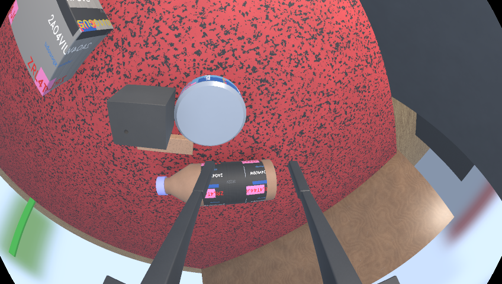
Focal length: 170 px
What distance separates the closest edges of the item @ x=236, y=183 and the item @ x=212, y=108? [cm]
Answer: 4 cm
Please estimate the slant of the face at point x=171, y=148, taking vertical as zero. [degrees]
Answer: 90 deg
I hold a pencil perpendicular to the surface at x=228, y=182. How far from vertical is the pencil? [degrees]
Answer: 51 deg
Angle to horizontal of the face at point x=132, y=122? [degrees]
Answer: 0 deg
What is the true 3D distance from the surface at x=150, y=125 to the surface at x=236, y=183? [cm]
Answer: 13 cm
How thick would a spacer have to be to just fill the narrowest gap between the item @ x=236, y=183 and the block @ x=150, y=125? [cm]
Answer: 6 cm
